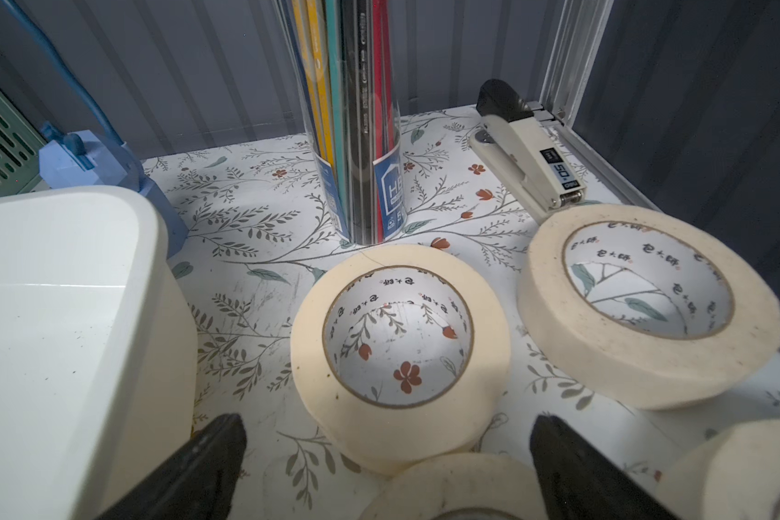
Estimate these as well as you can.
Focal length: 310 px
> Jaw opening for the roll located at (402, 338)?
11.2 cm
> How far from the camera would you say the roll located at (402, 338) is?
20.4 cm
